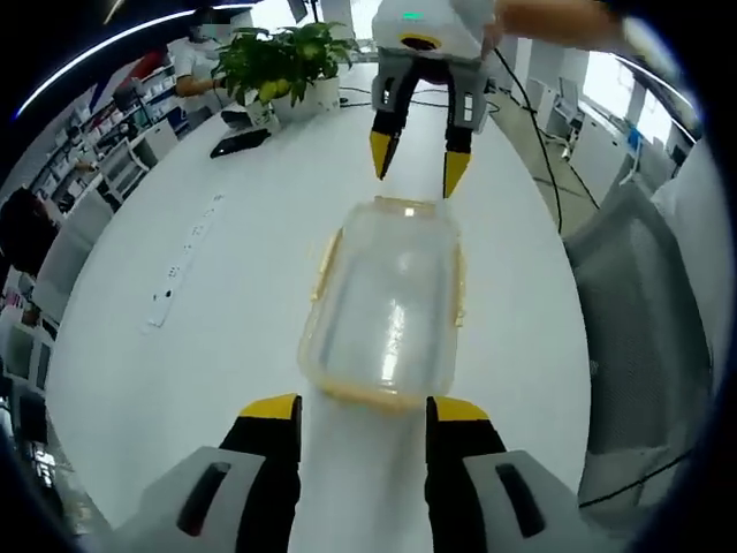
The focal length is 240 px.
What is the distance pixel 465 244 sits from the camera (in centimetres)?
29.0

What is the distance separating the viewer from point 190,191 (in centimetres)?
41.7

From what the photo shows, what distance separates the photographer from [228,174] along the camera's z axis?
425 millimetres

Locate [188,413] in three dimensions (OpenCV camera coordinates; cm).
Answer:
(-20.2, 14.6, 19.5)

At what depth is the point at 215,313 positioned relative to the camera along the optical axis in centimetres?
25.9

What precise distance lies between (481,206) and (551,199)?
2035 mm

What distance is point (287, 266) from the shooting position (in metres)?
0.287

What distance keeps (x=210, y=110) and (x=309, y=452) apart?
1.491 metres

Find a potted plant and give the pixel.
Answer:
(282, 63)

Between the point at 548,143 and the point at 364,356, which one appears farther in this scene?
the point at 548,143

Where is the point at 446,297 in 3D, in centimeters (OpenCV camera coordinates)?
(8.8, 1.3, 25.4)

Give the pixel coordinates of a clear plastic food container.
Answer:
[386,305]

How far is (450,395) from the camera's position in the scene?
0.202m

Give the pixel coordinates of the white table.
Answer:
(173, 380)

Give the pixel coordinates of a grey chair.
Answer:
(645, 300)

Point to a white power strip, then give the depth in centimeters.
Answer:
[173,277], 29.5 centimeters

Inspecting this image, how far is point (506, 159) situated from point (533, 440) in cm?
50.4

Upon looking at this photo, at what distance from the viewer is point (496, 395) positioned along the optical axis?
19.6cm

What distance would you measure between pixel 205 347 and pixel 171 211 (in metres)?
0.366

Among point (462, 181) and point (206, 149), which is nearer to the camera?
point (462, 181)

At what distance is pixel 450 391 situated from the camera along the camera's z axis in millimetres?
205

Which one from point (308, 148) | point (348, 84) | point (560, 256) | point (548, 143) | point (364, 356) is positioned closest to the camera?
point (364, 356)
